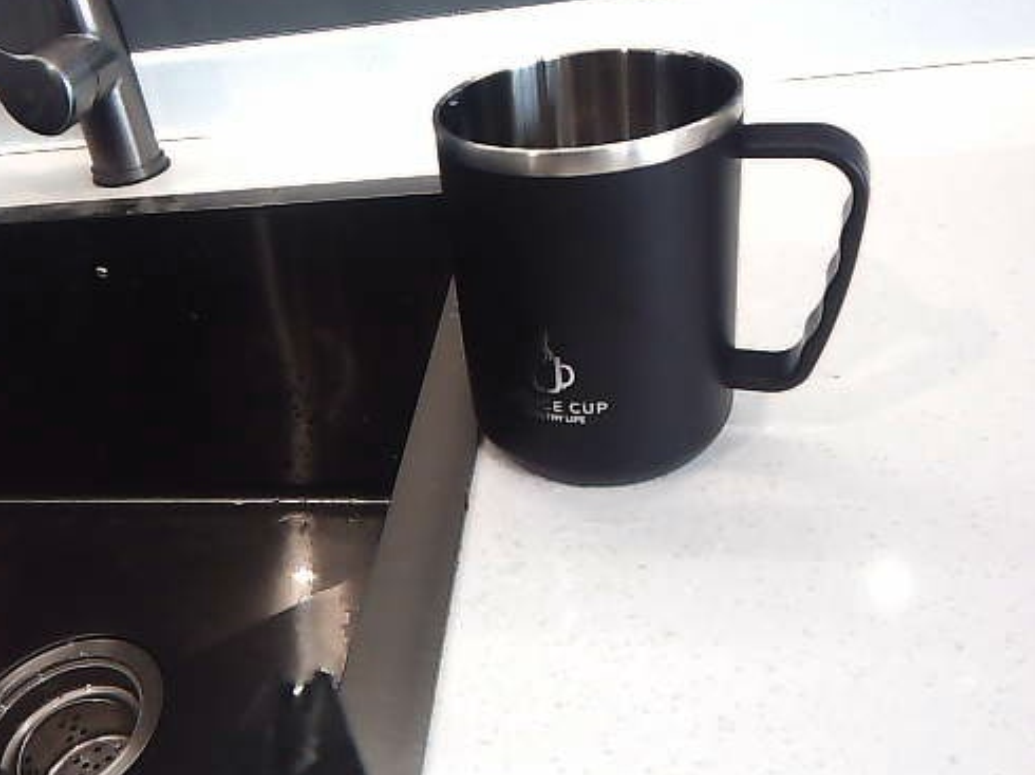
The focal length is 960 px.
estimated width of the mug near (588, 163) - 10.9 centimetres
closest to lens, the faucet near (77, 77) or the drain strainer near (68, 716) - the drain strainer
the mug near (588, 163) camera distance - 23.9 centimetres
